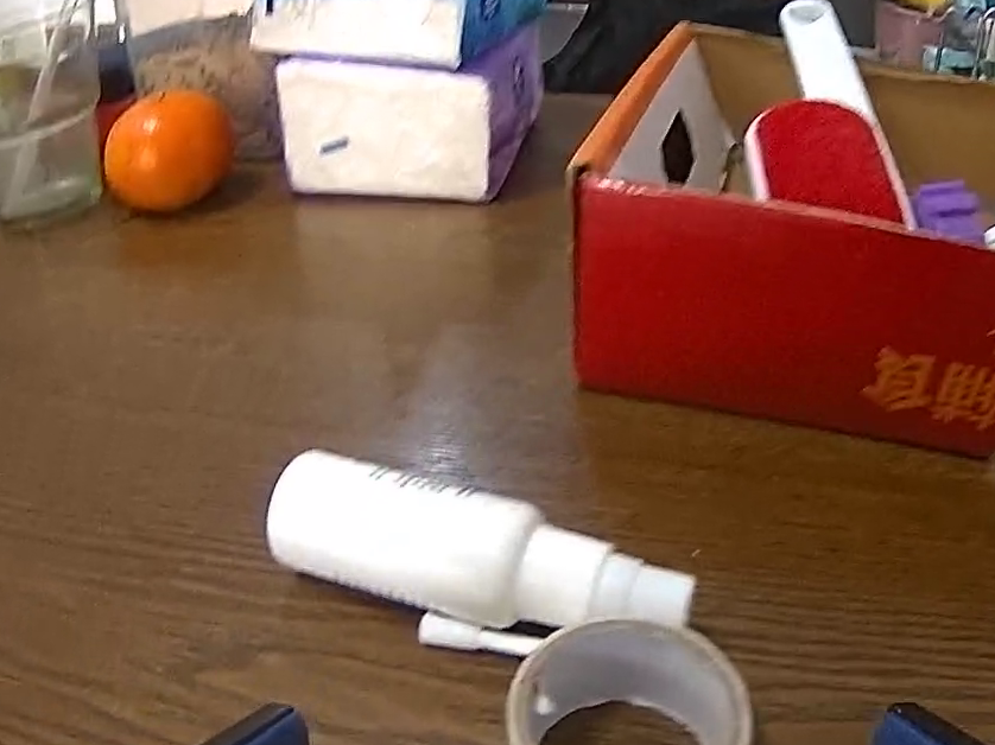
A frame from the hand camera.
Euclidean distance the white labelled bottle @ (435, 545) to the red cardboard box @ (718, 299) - 106 millimeters.
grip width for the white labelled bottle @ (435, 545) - 27 millimeters.
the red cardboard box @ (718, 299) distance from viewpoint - 237 millimeters.
